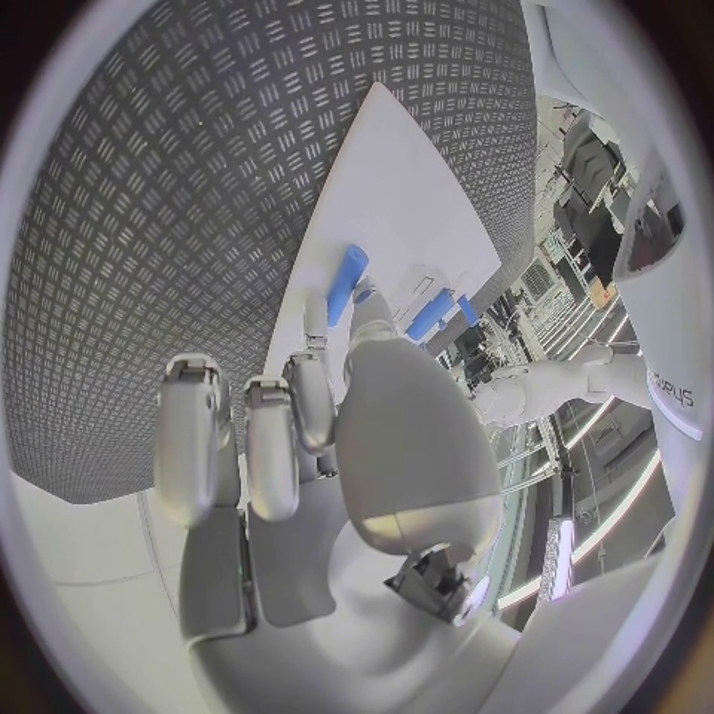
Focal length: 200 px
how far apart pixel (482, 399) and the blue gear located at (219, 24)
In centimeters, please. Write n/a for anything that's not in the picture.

n/a

Measure how far the peg located at (345, 284) and pixel (305, 179) are from each other. In centimeters, please. Write n/a for anything that's not in the picture.

6.3

Could you estimate how far pixel (186, 332) is from the camera? In centimeters, please.

10.2

Can you tell how far pixel (296, 292) is from the camera? In centimeters, please.

13.0

